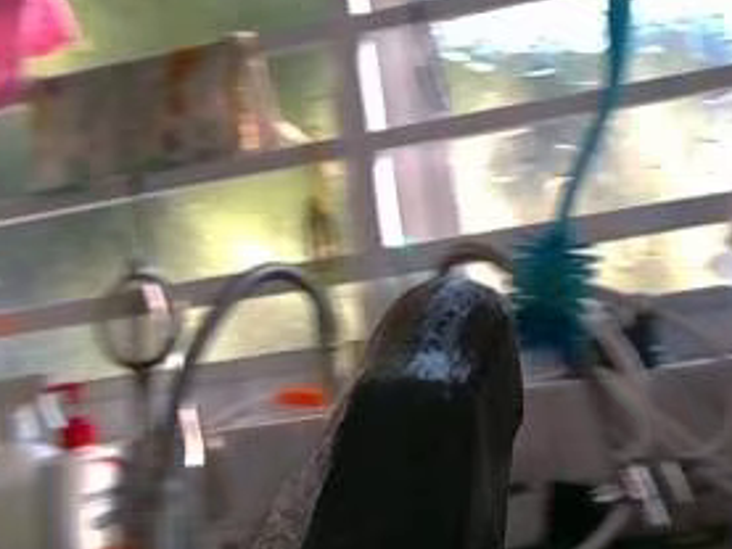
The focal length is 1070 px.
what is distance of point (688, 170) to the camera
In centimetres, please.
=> It's 82.7 centimetres away.
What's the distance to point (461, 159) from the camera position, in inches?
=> Approximately 35.7 inches.
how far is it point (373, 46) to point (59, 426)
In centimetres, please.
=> About 42.7 centimetres apart.
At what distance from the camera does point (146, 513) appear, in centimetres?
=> Maybe 95.4 centimetres.
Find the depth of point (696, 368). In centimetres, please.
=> 78.9 centimetres from the camera.
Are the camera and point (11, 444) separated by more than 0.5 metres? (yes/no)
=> Yes.
